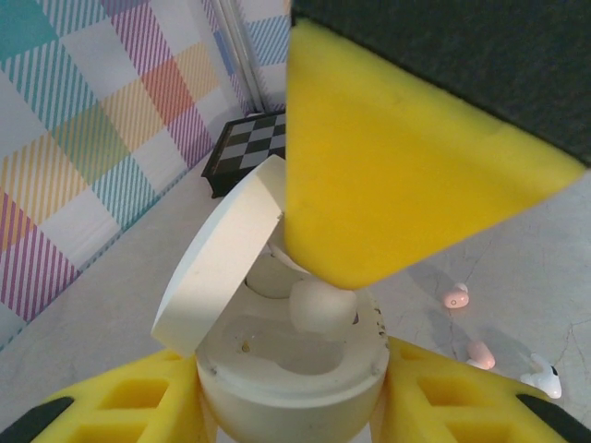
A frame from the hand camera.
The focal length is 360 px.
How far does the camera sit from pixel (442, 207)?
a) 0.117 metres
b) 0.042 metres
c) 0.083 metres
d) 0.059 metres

b

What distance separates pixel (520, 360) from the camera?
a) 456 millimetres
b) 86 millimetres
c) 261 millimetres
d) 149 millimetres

c

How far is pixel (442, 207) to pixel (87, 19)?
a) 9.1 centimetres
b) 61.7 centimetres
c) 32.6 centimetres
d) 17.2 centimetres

b

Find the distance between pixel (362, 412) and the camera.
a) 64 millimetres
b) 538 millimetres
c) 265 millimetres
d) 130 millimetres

a

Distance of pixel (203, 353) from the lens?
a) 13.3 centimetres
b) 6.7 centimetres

b

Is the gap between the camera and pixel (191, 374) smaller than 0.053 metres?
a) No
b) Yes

a

